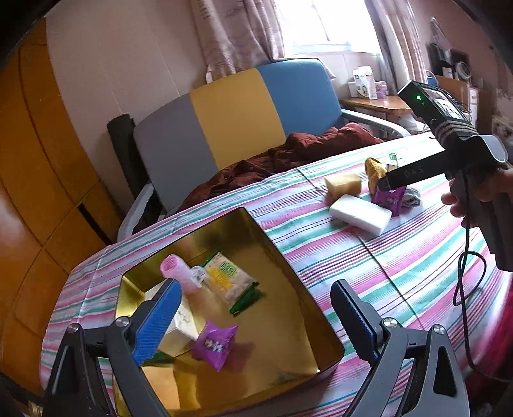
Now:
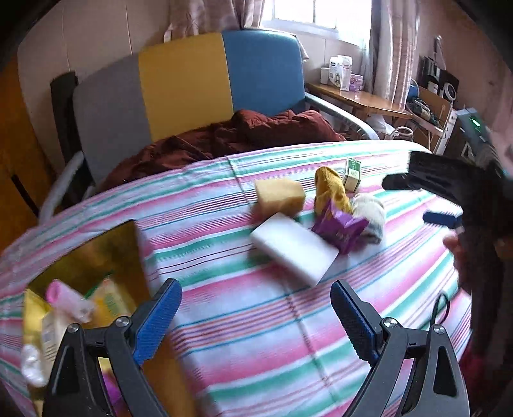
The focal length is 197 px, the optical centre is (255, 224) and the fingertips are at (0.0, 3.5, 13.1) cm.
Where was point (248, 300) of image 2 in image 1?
[335, 250]
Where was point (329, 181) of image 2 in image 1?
[374, 166]
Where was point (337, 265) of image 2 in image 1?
[393, 222]
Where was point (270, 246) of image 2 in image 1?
[345, 213]
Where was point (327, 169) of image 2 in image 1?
[371, 159]
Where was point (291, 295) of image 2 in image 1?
[366, 243]
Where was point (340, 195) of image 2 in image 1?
[384, 174]
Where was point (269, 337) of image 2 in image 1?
[355, 271]
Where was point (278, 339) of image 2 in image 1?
[361, 271]
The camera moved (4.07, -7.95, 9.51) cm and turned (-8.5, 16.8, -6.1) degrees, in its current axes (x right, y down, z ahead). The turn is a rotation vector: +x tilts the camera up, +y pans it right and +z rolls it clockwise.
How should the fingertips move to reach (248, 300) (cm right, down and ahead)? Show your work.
Same point in image 1: (335, 250)
Lens distortion: small
Without the rotation = (335, 250) rotated by (8.5, -16.8, 6.1) degrees = (271, 224)
Parallax in y = 224 - 300 = -76 px
Pixels from centre = 224 - 224 = 0 px
Depth = (focal length * move down - pixels from centre * move ahead) / parallax = (197 * (-7.95) - 0 * 9.51) / (-76) = (-1566.15 - 0) / (-76) = -1566.15 / (-76) = 20.6 cm
Right of the camera ~ -0.8 cm
Down from the camera ~ 8.4 cm
Offset = (right, down, depth) - fingertips = (-0.8, 8.4, 20.6) - (0.0, 3.5, 13.1) = (-0.8, 4.9, 7.5) cm
Between the fingers? no
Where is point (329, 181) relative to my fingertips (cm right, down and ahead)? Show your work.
Same point in image 1: (374, 166)
Lens distortion: too large to triangulate
Depth by eye ~ 24.8 cm
Right of the camera ~ 9.9 cm
Down from the camera ~ -5.8 cm
Offset = (right, down, depth) - fingertips = (9.9, -5.8, 24.8) - (0.0, 3.5, 13.1) = (9.9, -9.3, 11.7) cm
Between the fingers? no
